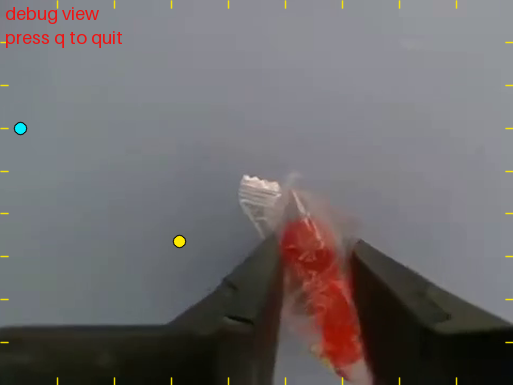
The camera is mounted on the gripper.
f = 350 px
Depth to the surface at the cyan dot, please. 9.6 centimeters
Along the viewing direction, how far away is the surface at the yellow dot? 10.1 centimeters
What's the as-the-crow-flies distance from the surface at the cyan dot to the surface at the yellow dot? 5.1 centimeters
